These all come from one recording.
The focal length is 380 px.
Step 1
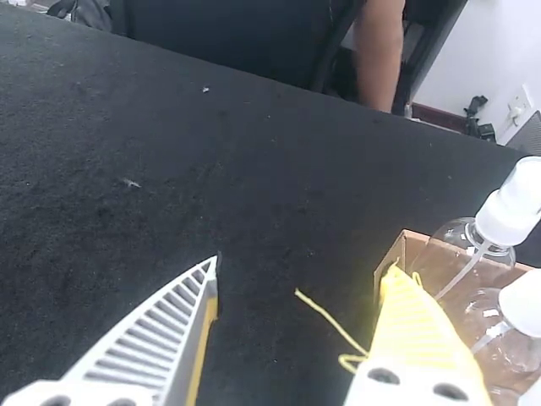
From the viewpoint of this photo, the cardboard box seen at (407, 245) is 0.24 m away.
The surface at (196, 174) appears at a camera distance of 0.31 m.
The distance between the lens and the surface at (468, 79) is 1.83 m.
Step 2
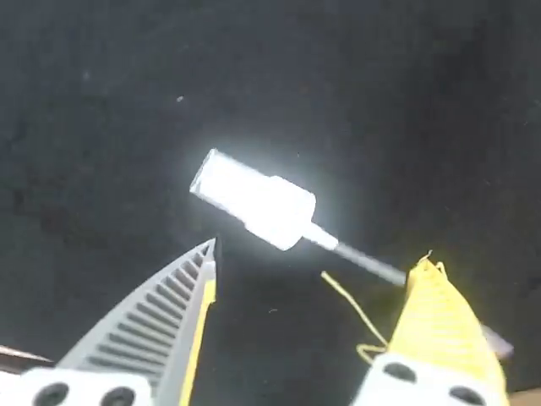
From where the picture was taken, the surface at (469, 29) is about 0.12 m away.
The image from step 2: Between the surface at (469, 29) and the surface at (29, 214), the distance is 0.17 m.
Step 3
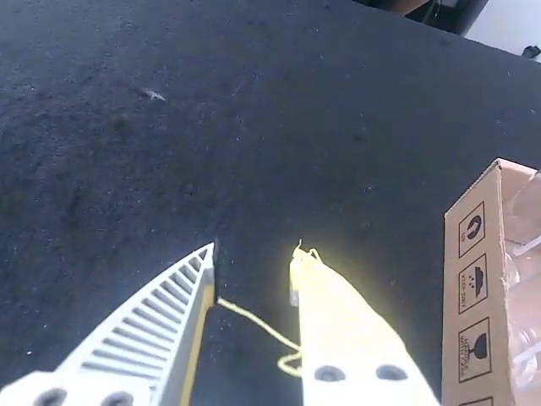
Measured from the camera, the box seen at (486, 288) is 0.17 m away.
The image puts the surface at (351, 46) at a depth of 0.33 m.
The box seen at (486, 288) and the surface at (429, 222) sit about 0.07 m from each other.
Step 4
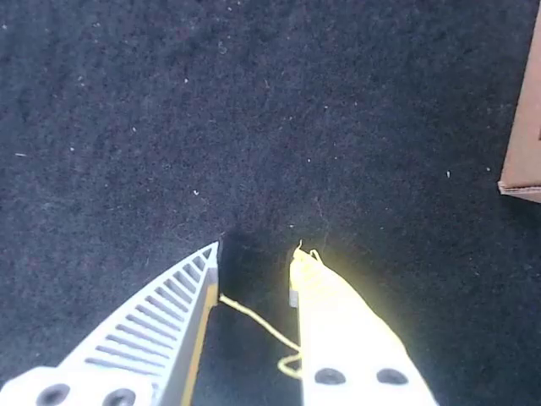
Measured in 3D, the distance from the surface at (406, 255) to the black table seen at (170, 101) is 0.10 m.
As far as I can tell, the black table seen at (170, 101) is 0.14 m from the camera.
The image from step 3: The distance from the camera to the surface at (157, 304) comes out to 0.10 m.
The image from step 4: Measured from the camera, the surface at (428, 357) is 0.14 m away.
